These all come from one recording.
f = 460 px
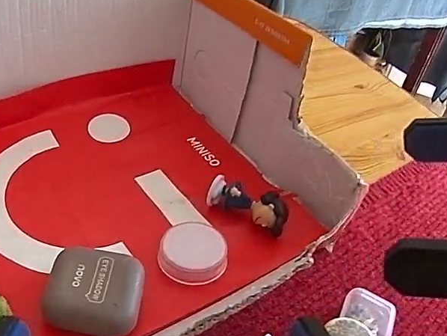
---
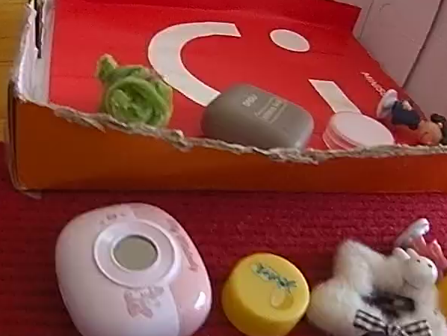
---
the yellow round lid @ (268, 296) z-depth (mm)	152
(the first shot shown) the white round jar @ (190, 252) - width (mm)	40
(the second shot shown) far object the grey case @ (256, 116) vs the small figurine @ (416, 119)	small figurine
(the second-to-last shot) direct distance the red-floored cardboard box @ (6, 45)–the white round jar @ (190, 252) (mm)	194
